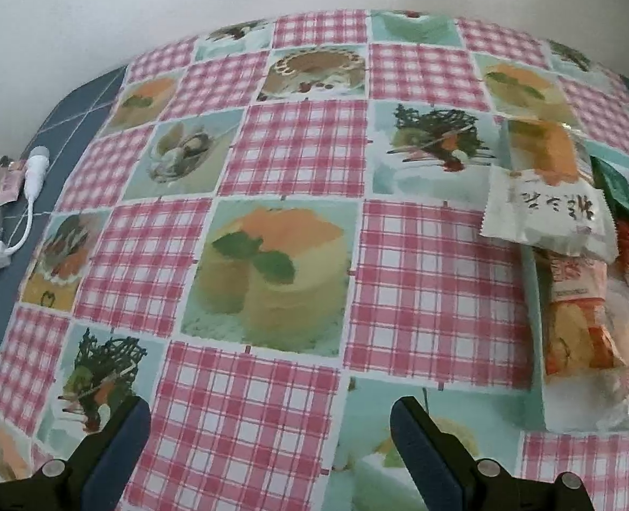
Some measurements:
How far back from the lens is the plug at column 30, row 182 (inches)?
Approximately 13.7 inches.

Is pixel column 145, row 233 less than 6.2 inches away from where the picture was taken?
No.

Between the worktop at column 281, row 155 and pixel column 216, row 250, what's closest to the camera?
Pixel column 216, row 250.

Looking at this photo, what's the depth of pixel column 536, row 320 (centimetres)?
Approximately 15.7 centimetres.

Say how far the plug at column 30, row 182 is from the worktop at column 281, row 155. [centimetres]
Approximately 38.7 centimetres.

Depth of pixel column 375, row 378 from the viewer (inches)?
Approximately 7.2 inches.

